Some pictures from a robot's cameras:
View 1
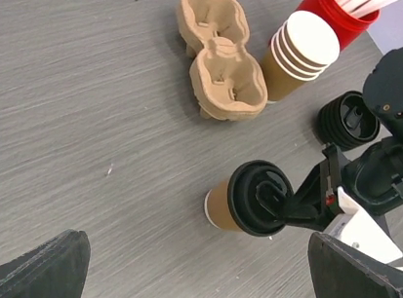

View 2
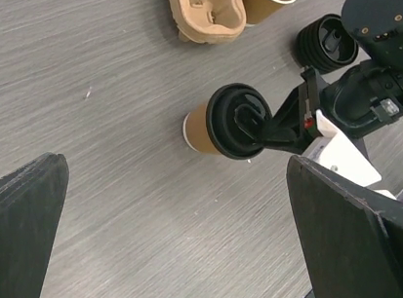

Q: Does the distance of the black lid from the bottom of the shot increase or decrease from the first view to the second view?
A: increase
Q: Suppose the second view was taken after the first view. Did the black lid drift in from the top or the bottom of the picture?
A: the bottom
